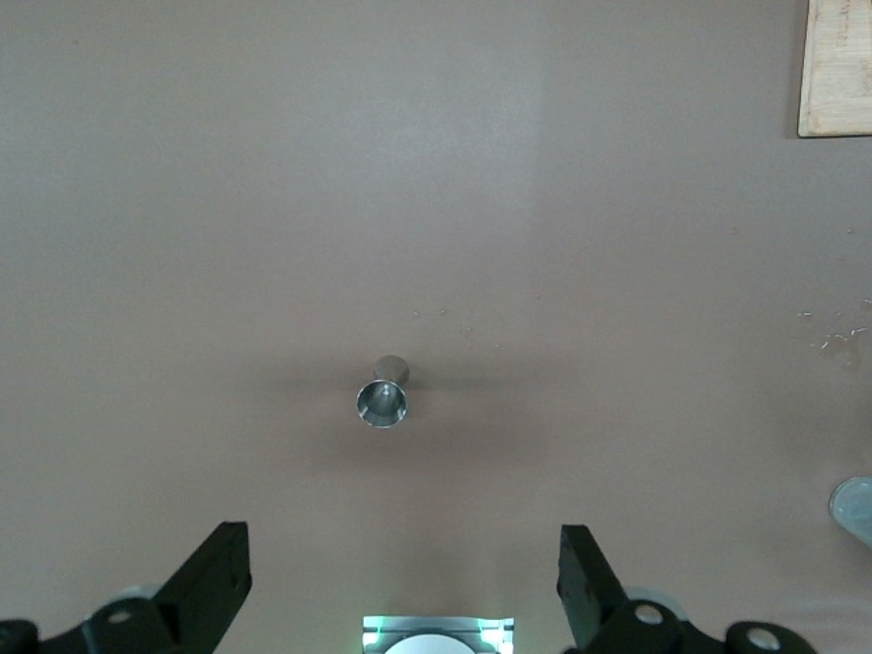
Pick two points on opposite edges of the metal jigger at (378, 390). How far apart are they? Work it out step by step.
True size ~ 4.3 cm
Edges: (360, 389), (404, 392)
Size in pixels = sqrt((404 - 360)**2 + (392 - 389)**2) = 44 px
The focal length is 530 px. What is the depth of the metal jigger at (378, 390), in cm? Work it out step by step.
Distance = focal length * true size / size in pixels = 530 * 4.3 / 44 = 51.8 cm
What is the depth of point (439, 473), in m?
0.64
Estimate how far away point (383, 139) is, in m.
0.56
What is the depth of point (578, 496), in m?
0.65
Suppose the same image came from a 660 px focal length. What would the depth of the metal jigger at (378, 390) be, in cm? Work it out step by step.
Distance = focal length * true size / size in pixels = 660 * 4.3 / 44 = 64.5 cm
